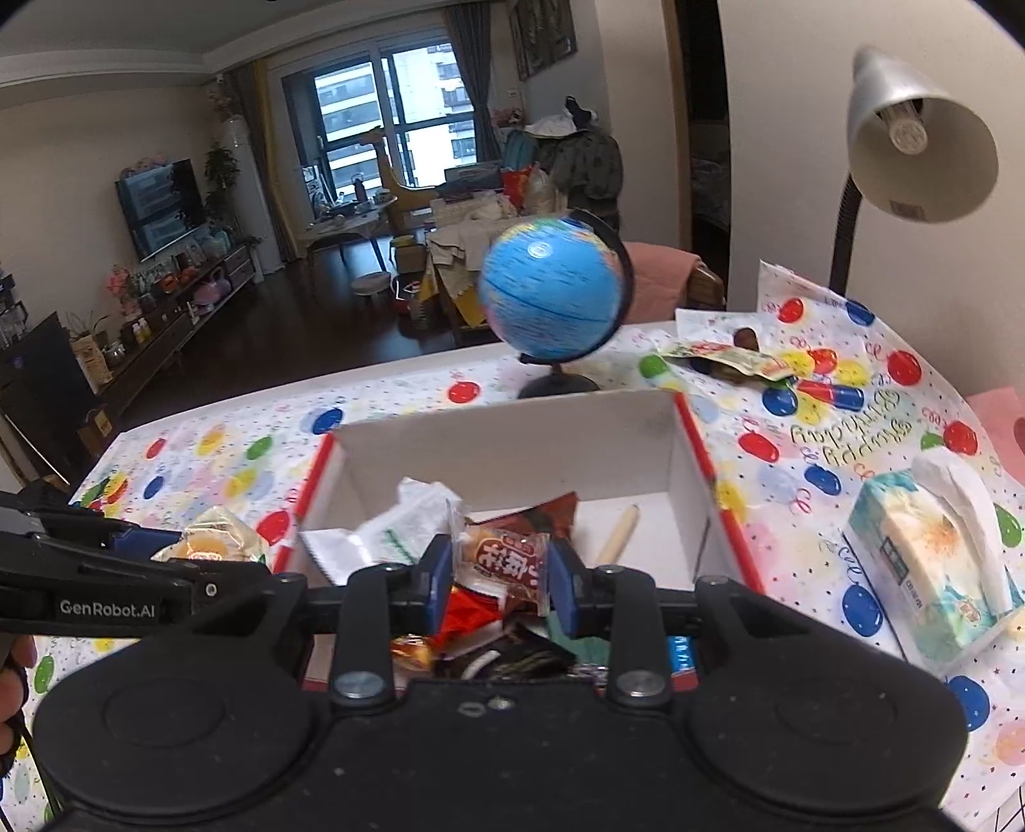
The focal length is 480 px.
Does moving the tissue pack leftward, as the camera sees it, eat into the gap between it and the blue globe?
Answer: yes
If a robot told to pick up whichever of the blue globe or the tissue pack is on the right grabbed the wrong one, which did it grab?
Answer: the blue globe
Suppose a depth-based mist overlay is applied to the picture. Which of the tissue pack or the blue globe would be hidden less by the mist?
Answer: the tissue pack
